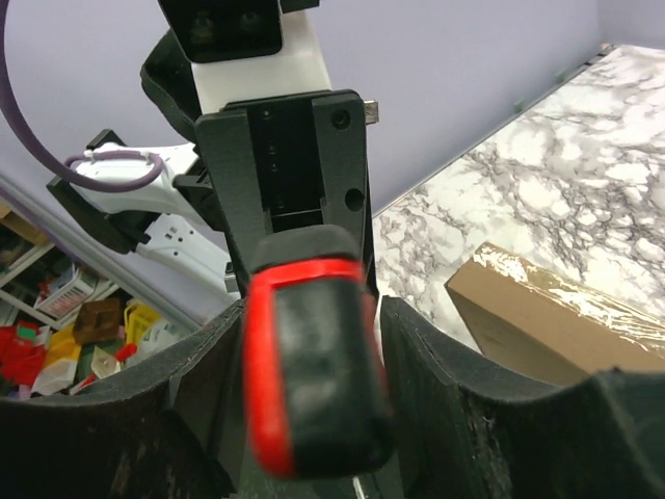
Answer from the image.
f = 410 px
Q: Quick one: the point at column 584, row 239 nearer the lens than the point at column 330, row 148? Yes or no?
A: no
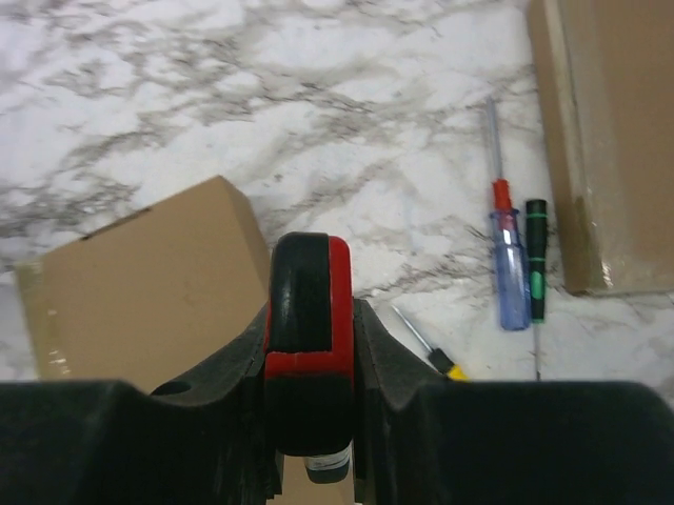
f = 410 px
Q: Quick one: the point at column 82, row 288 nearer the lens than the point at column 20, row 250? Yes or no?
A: yes
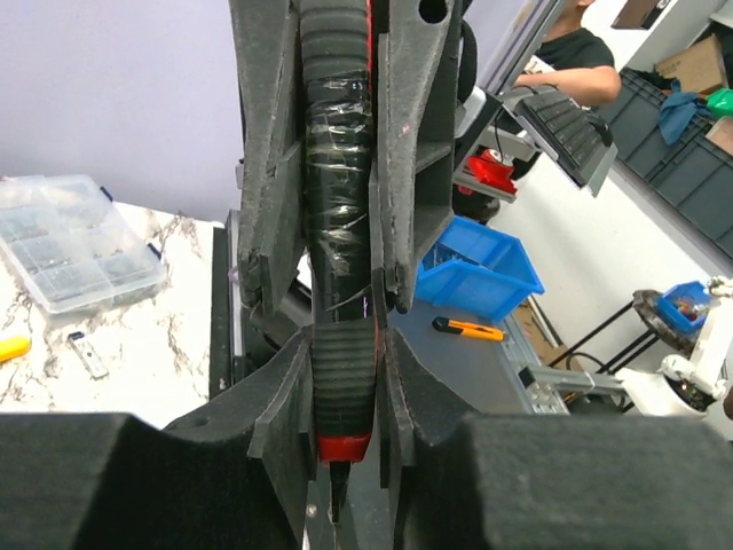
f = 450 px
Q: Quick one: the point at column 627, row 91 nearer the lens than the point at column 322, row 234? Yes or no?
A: no
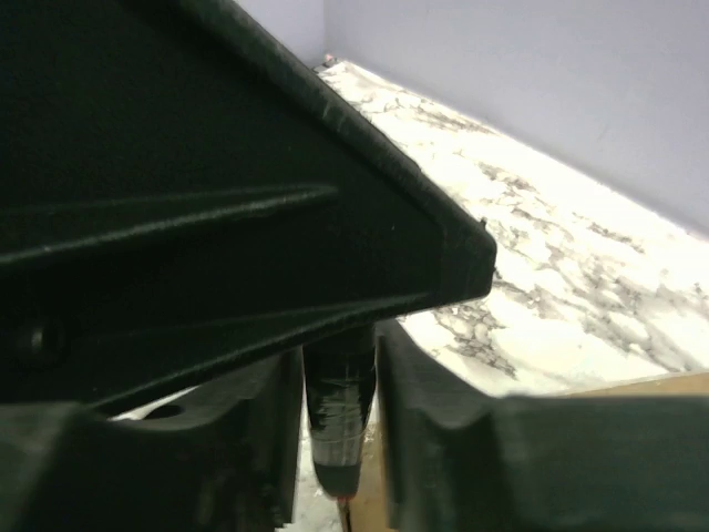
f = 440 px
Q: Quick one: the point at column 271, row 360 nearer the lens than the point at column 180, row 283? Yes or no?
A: no
